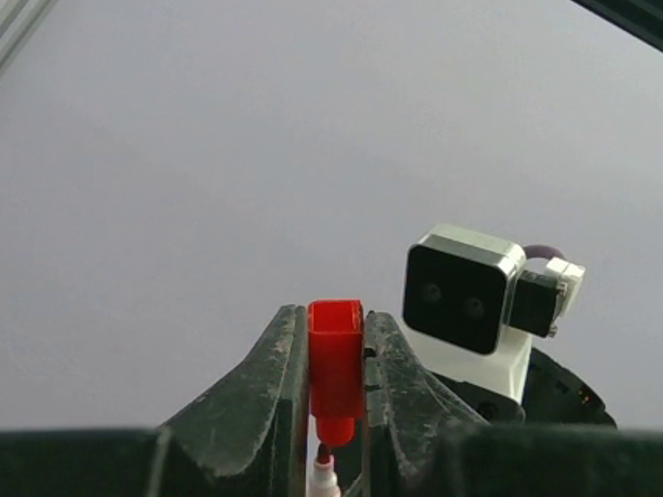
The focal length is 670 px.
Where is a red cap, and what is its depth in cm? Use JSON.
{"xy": [331, 312], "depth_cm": 14.1}
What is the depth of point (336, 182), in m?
0.74
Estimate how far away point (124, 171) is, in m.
0.75
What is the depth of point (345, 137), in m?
0.75
